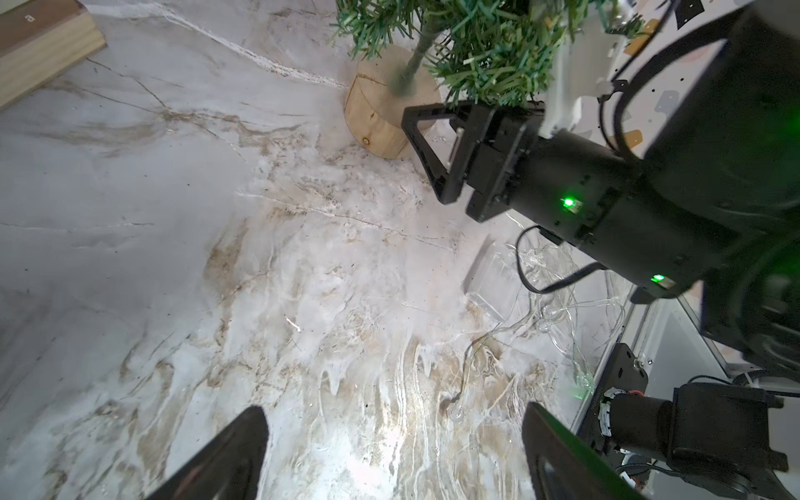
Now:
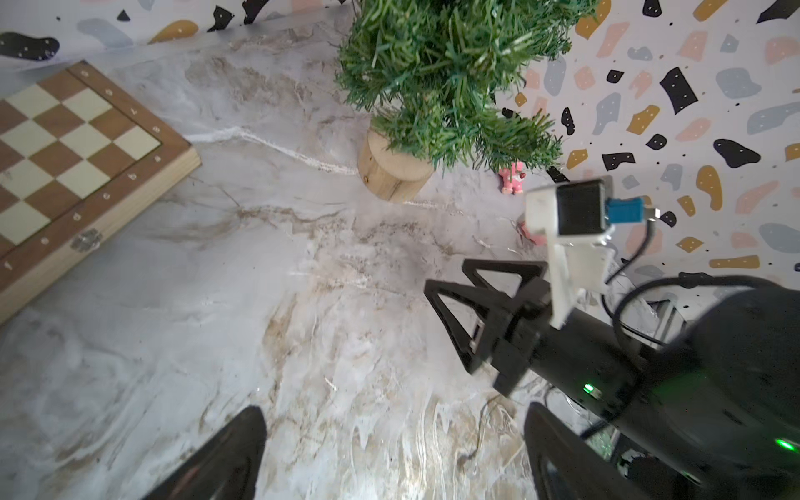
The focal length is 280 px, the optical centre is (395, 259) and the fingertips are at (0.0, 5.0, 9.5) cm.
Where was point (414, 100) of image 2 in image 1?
out of view
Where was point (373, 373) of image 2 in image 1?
[345, 313]
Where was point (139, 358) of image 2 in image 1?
[25, 290]
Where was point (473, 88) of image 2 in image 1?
out of view
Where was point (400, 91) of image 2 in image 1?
out of view
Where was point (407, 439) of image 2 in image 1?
[384, 383]
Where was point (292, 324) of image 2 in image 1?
[242, 254]
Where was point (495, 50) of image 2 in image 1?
out of view
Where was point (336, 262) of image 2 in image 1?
[297, 184]
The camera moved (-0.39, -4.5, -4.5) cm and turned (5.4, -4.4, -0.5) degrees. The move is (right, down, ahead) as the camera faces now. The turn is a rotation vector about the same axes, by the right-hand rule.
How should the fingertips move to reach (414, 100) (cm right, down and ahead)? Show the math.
Match in image 1: out of view, so can't triangulate
Depth ≈ 19.1 cm
Right of the camera ≈ 1.3 cm
Down from the camera ≈ -10.2 cm
From the fingertips = (right, down, depth) − fingertips = (1.3, -10.2, 19.1) − (0.0, 5.0, 9.5) = (1.3, -15.2, 9.6) cm
Is that point where the fingertips would close? no
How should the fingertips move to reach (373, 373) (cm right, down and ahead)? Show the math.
Match in image 1: (345, 313)
Lens distortion: small, but non-square pixels can throw off triangulation
Depth ≈ 30.3 cm
Right of the camera ≈ -2.3 cm
Down from the camera ≈ 11.5 cm
From the fingertips = (right, down, depth) − fingertips = (-2.3, 11.5, 30.3) − (0.0, 5.0, 9.5) = (-2.3, 6.5, 20.8) cm
Is that point where the fingertips would close? no
